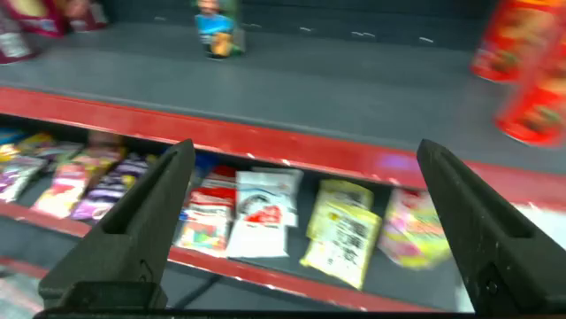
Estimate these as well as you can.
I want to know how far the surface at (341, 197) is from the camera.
78.6cm

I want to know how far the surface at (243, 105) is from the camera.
39.0cm

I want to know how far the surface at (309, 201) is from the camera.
77.8cm

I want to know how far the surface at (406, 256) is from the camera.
63.7cm

